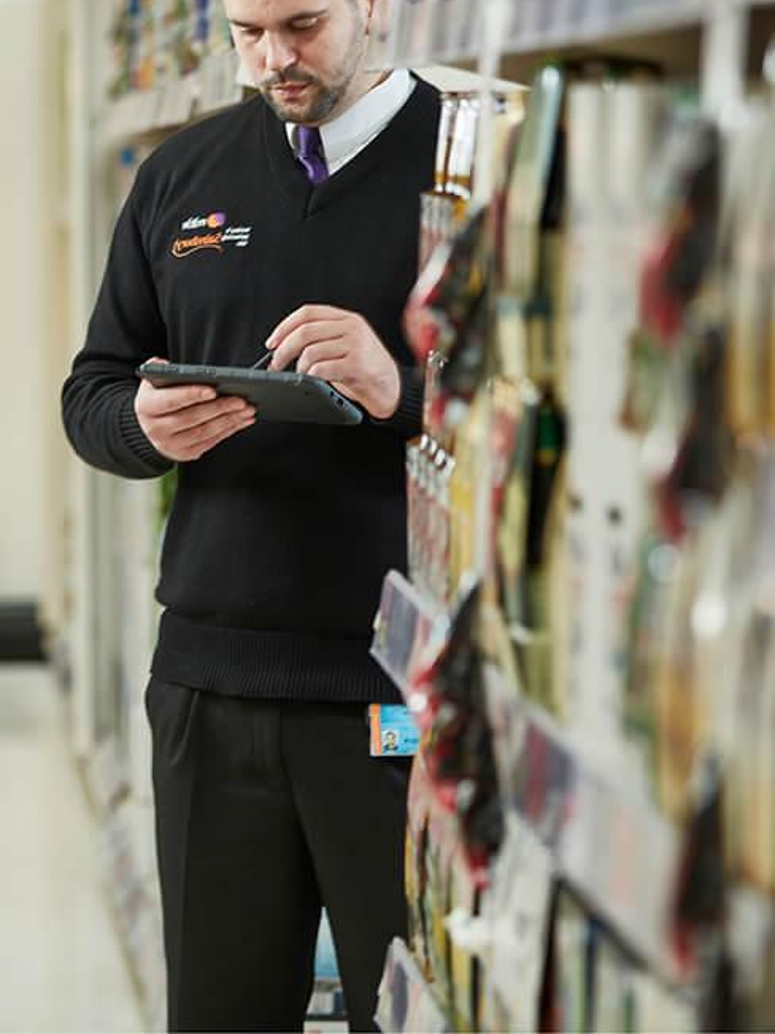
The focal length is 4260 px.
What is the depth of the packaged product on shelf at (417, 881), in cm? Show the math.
Opposite edges: (417, 775), (416, 959)
True span ~ 17.7 cm
Span in the image = sqrt((417 - 416)**2 + (959 - 775)**2) = 184 px
Depth = focal length * true span / span in the image = 4260 * 17.7 / 184 = 409.8 cm
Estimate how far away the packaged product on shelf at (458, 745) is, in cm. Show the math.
Opposite edges: (458, 600), (485, 871)
True span ~ 21.3 cm
Span in the image = sqrt((485 - 458)**2 + (871 - 600)**2) = 272 px
Depth = focal length * true span / span in the image = 4260 * 21.3 / 272 = 333.6 cm
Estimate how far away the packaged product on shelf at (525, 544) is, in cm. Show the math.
Opposite edges: (533, 387), (519, 686)
True span ~ 22.0 cm
Span in the image = sqrt((533 - 519)**2 + (686 - 387)**2) = 299 px
Depth = focal length * true span / span in the image = 4260 * 22.0 / 299 = 313.4 cm
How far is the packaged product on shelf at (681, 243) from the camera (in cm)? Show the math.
Opposite edges: (716, 124), (653, 343)
True span ~ 13.5 cm
Span in the image = sqrt((716 - 653)**2 + (343 - 124)**2) = 228 px
Depth = focal length * true span / span in the image = 4260 * 13.5 / 228 = 252.2 cm
